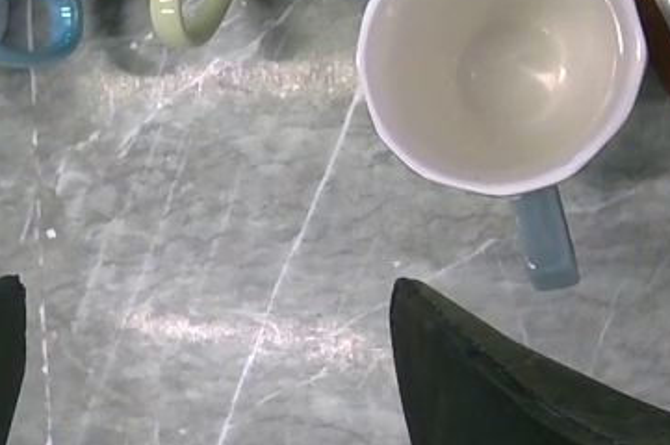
Which half of the photo would a careless crop have to discard to lose the white mug, left or right? Format: JSON -> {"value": "right"}
If the white mug were reflected across the gripper in the camera view, which side of the gripper would it end up on, right or left? Format: JSON -> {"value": "left"}
